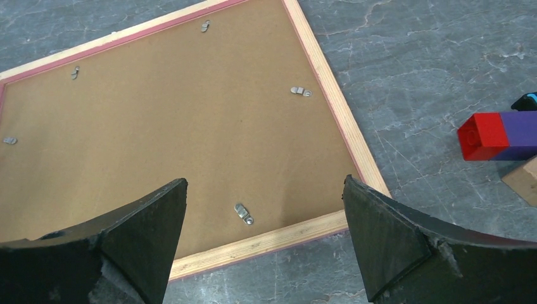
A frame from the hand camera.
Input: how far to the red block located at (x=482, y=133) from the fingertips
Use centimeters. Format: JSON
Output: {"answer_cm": 19.7}
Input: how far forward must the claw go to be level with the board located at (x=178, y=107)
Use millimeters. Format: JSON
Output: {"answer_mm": 163}
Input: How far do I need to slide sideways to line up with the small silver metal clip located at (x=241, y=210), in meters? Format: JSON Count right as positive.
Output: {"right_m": -0.023}
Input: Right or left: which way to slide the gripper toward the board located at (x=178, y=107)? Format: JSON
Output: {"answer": "left"}
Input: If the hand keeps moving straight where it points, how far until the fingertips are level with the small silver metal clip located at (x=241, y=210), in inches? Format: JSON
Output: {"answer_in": 1.6}
